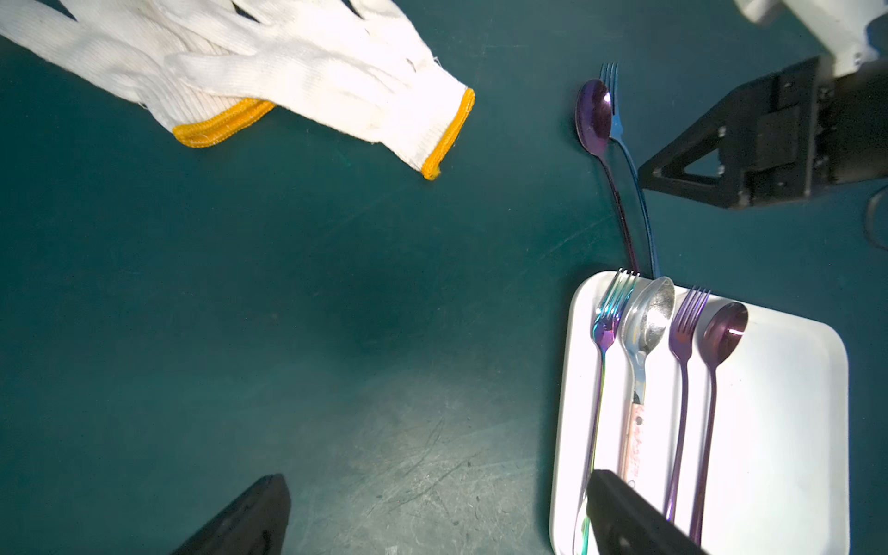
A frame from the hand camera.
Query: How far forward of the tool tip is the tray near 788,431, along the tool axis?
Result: 0.140 meters
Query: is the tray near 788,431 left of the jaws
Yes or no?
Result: no
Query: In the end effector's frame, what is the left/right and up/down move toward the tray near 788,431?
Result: right 0.326 meters; down 0.153 meters
